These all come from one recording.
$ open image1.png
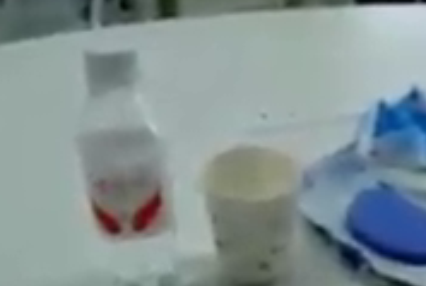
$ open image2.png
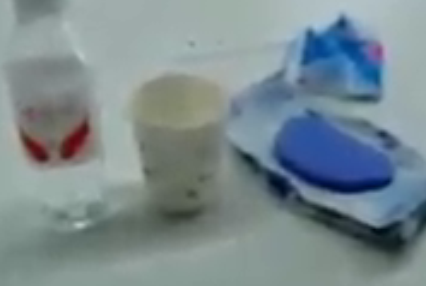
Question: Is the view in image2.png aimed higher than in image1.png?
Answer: no

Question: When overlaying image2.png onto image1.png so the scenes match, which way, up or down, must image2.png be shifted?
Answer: down

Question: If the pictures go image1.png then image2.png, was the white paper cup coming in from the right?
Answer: yes

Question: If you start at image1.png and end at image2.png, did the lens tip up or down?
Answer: down

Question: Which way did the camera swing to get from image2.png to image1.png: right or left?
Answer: left

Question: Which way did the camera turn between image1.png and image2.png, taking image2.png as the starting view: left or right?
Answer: left

